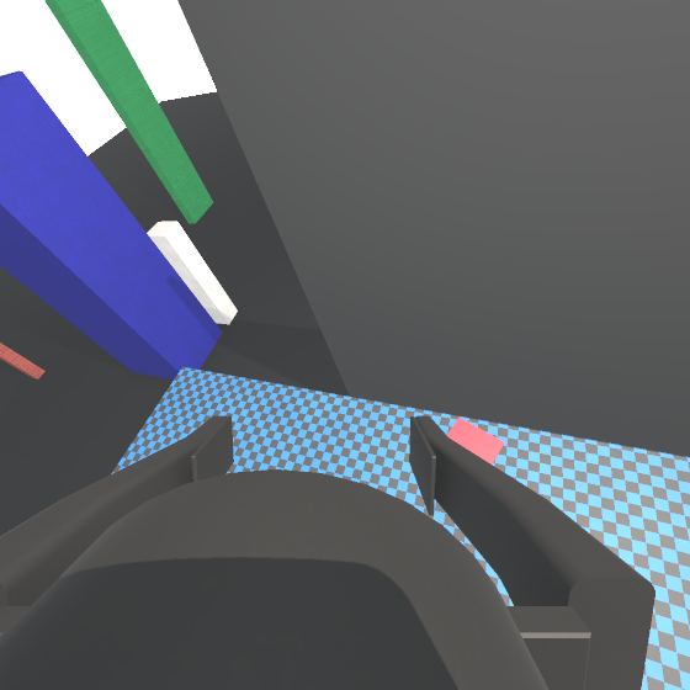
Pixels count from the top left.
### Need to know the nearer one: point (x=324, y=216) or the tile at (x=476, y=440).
Of point (x=324, y=216) and the tile at (x=476, y=440), the shallower in depth is the tile at (x=476, y=440).

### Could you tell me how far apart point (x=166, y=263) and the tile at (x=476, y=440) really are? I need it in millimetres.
The distance from point (x=166, y=263) to the tile at (x=476, y=440) is 1435mm.

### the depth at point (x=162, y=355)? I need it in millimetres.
Seen from the camera, point (x=162, y=355) lies at a depth of 1472mm.

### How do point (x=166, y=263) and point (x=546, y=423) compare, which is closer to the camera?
Looking at point (x=166, y=263) and point (x=546, y=423), what sits nearer the lens is point (x=546, y=423).

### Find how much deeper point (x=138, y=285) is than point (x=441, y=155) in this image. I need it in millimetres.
From the camera, point (x=138, y=285) is more distant than point (x=441, y=155) by 817mm.

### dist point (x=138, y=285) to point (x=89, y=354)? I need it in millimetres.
The segment joining point (x=138, y=285) and point (x=89, y=354) has a length of 896mm.

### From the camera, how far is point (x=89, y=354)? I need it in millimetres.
The photo places point (x=89, y=354) at a depth of 1938mm.

